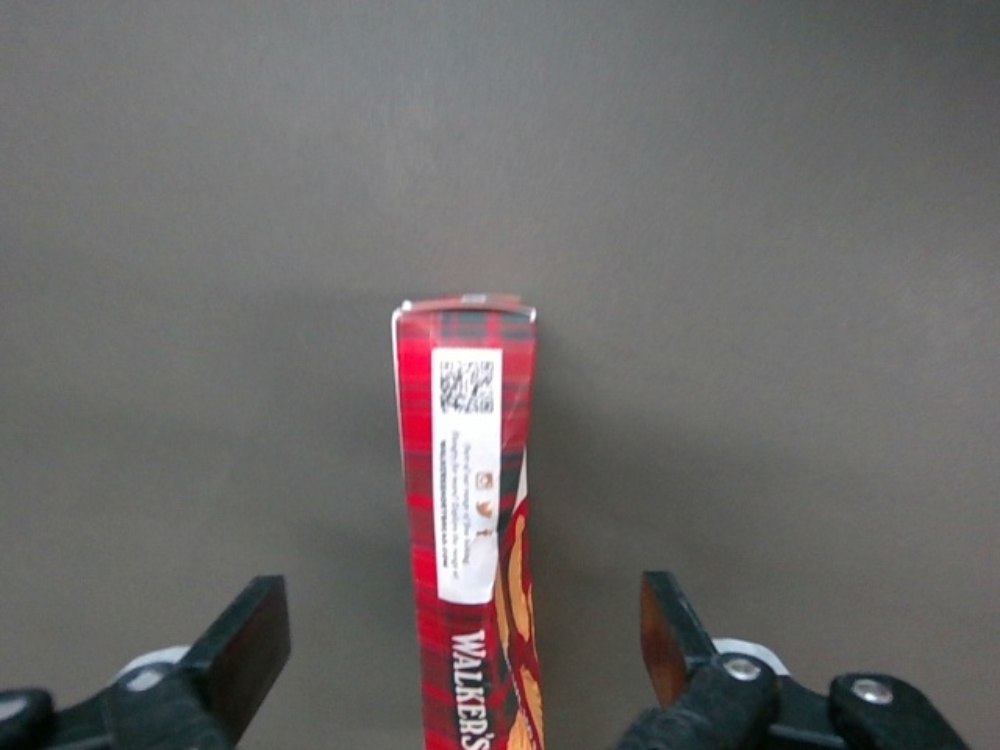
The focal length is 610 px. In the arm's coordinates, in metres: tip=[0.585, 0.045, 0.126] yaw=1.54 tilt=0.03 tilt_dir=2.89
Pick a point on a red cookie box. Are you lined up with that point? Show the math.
Red cookie box: at (471, 500)
Where the gripper would land: (462, 555)
Error right in the picture ≈ 0.004 m
Error up in the picture ≈ 0.016 m
Picture right, in the arm's axes = (cos(yaw), sin(yaw)) = (cos(1.54), sin(1.54)) = (0.031, 1.000)
Picture up, in the arm's axes = (-sin(yaw), cos(yaw)) = (-1.000, 0.031)
Move = error right × picture right + error up × picture up = 0.004 × (0.031, 1.000) + 0.016 × (-1.000, 0.031) = (-0.016, 0.004) m
Goal = tip + move = (0.585, 0.045) + (-0.016, 0.004) = (0.569, 0.049) m
Distance to move = √((-0.016)² + 0.004²) = 0.016 m
Lined up (within 0.02 m)? 0.016 < 0.02, so yes
